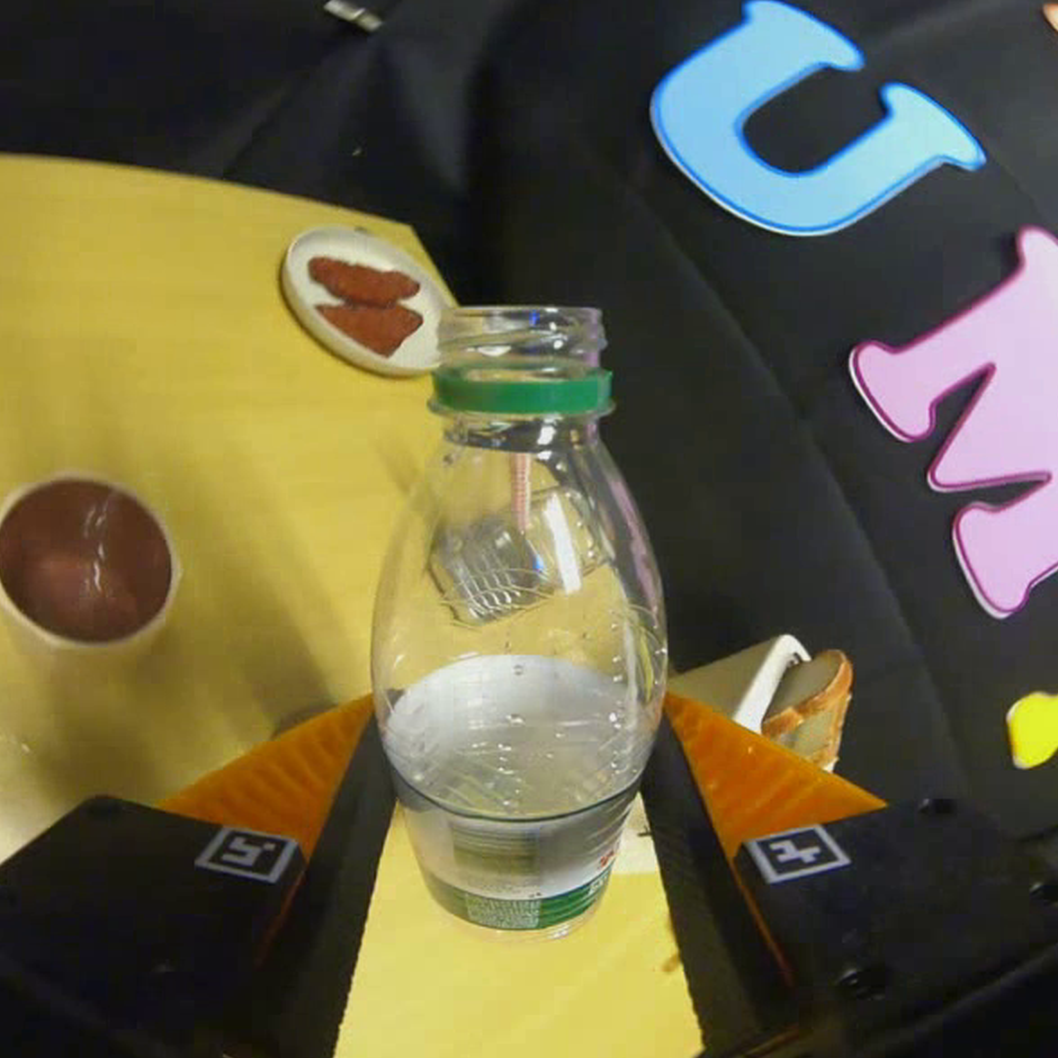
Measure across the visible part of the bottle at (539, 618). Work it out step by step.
Real size ≈ 5.4 cm
Edge pixels: (374, 613), (664, 623)
Apparent size = sqrt((664 - 374)^2 + (623 - 613)^2) = 290 px
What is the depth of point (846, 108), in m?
0.443
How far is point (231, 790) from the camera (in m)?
0.087
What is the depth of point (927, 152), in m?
0.411
